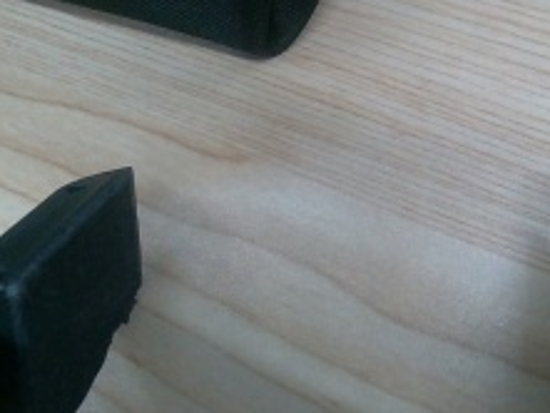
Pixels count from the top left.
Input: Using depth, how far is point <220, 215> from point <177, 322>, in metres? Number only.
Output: 0.022
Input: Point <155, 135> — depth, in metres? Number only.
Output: 0.117
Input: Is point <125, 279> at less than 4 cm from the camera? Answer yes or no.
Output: no
